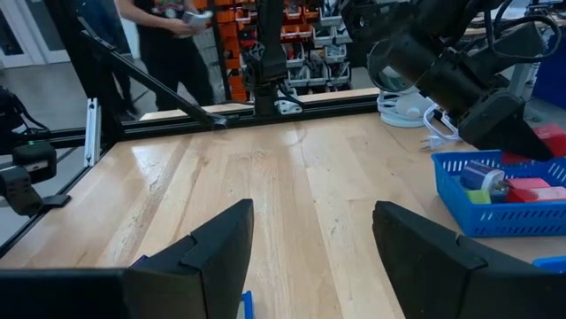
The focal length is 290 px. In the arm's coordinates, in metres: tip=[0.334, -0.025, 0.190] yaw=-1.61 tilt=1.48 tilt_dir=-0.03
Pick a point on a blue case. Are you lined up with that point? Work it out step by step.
Blue case: at (533, 218)
Spot straight below the gripper: below the image
Gap right in the image ≈ 0.238 m
Gap up in the image ≈ 0.152 m
Image right, in the arm's axes = (cos(yaw), sin(yaw)) = (cos(-1.61), sin(-1.61)) = (-0.039, -0.999)
Image up, in the arm's axes = (-sin(yaw), cos(yaw)) = (0.999, -0.039)
Move = gap right × image right + gap up × image up = 0.238 × (-0.039, -0.999) + 0.152 × (0.999, -0.039) = (0.143, -0.244) m
Target = tip + move = (0.334, -0.025) + (0.143, -0.244) = (0.477, -0.269) m
Distance to move = √(0.143² + (-0.244)²) = 0.283 m
Lined up (within 0.02 m)? 0.283 ≥ 0.02, so no
